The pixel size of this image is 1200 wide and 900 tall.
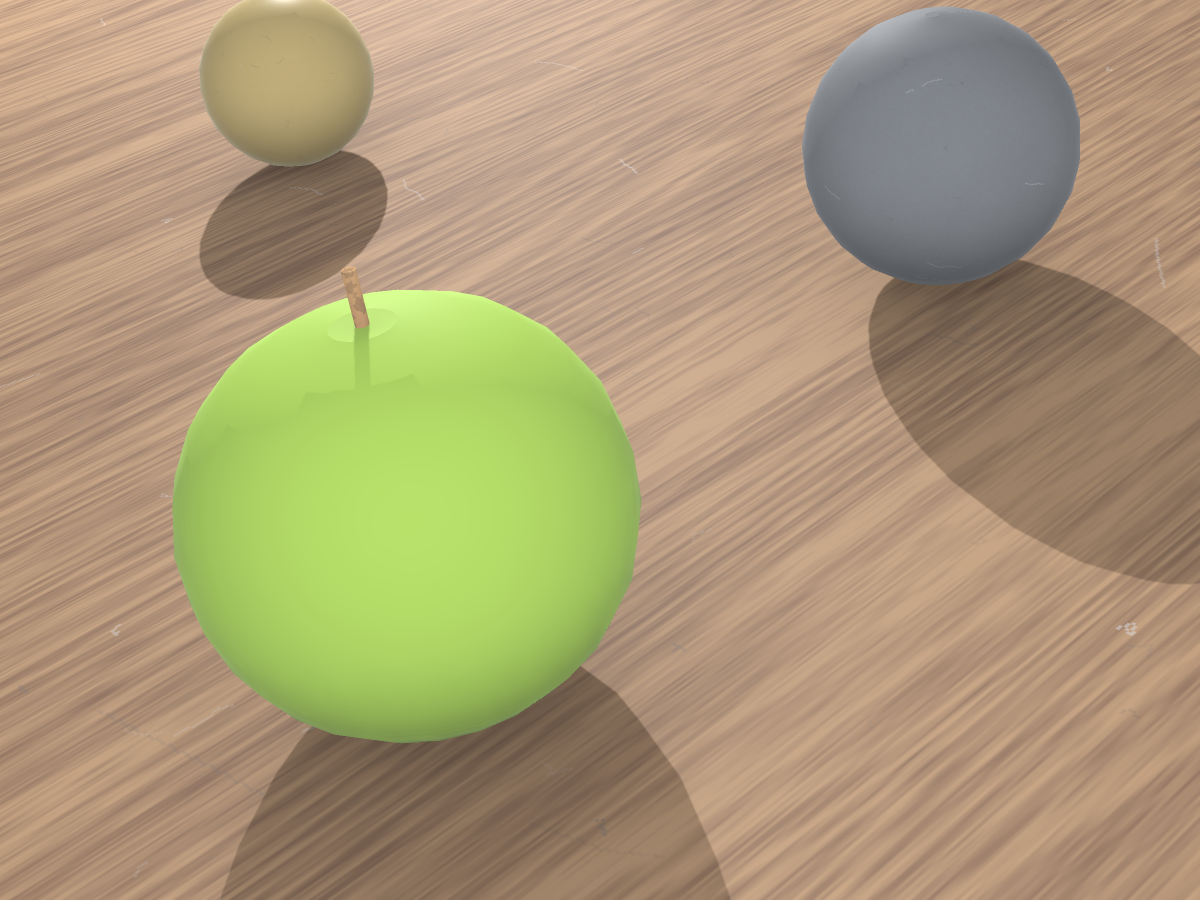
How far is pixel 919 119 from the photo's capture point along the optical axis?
0.385 metres

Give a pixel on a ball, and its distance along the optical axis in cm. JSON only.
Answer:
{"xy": [286, 80], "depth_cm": 53.4}

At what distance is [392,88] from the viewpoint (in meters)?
0.627

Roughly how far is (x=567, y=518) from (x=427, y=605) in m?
0.027

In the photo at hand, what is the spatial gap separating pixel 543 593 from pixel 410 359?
0.142 feet

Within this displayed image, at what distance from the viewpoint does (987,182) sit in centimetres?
38.7

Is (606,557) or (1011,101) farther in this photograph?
(1011,101)

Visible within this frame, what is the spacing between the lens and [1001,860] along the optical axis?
262mm

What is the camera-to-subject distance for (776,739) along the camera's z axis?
29.4cm

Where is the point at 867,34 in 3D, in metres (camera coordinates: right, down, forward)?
(0.064, -0.099, 0.407)

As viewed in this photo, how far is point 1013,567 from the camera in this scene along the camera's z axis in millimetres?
325

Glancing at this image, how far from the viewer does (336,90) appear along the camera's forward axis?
1.779 ft

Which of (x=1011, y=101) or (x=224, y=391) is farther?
(x=1011, y=101)

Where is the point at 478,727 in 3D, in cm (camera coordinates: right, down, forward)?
(-2.1, 4.7, 29.0)

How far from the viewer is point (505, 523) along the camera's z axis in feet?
0.874

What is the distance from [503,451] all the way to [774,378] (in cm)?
14.5

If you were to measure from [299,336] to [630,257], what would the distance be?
0.644ft

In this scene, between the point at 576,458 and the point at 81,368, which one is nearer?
the point at 576,458
